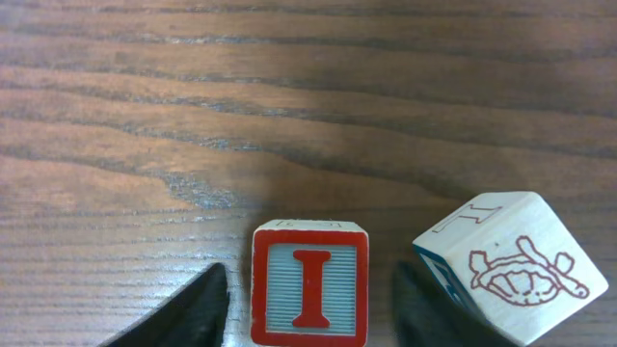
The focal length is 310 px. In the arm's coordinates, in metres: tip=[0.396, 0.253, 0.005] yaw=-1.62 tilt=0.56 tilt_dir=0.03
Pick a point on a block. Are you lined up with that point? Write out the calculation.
Block: pixel (309, 276)
Going straight down, the gripper lands at: (304, 286)
Gap right in the picture ≈ 0.003 m
Gap up in the picture ≈ 0.005 m
Picture right, in the arm's axes = (cos(yaw), sin(yaw)) = (cos(-1.62), sin(-1.62)) = (-0.049, -0.999)
Picture up, in the arm's axes = (-sin(yaw), cos(yaw)) = (0.999, -0.049)
Move = gap right * picture right + gap up * picture up = 0.003 * (-0.049, -0.999) + 0.005 * (0.999, -0.049) = (0.005, -0.003) m
New position = tip + move = (0.396, 0.253) + (0.005, -0.003) = (0.401, 0.250) m
Distance to move = sqrt(0.005^2 + (-0.003)^2) = 0.006 m
Lined up (within 0.02 m)? 0.006 < 0.02, so yes
